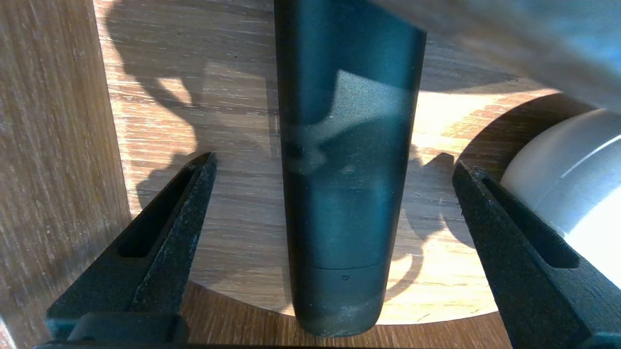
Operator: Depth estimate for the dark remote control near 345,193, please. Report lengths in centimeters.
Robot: Roughly 7.5 cm.
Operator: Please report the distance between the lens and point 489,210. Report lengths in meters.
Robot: Roughly 0.073 m.
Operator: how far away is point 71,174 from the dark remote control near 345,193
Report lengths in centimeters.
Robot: Roughly 8.6 cm.
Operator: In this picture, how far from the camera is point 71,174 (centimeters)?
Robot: Roughly 9.8 cm.
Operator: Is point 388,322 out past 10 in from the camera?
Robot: No.
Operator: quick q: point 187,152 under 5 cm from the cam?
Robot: No.
